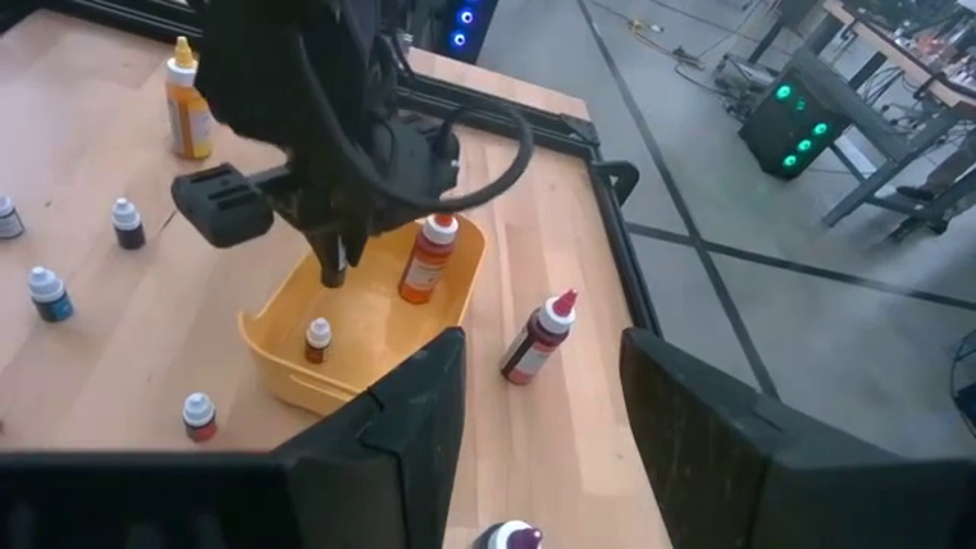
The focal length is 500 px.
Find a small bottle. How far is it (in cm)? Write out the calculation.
Position in the image: (543, 333)
Edges: (526, 323), (555, 347)
Span in the image = sqrt((555 - 526)^2 + (347 - 323)^2) = 38 px
Real span: about 3.1 cm
Depth = focal length * real span / span in the image = 500 * 3.1 / 38 = 40.8 cm
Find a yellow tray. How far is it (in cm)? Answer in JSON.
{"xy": [385, 327], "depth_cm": 44.4}
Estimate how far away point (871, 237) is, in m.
3.007
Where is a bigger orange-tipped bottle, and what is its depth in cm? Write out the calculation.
Position in the image: (191, 121)
Edges: (182, 37), (195, 158)
Span in the image = sqrt((195 - 182)^2 + (158 - 37)^2) = 122 px
Real span: about 11.3 cm
Depth = focal length * real span / span in the image = 500 * 11.3 / 122 = 46.3 cm
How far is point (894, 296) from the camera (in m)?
2.589
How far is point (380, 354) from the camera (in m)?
0.425
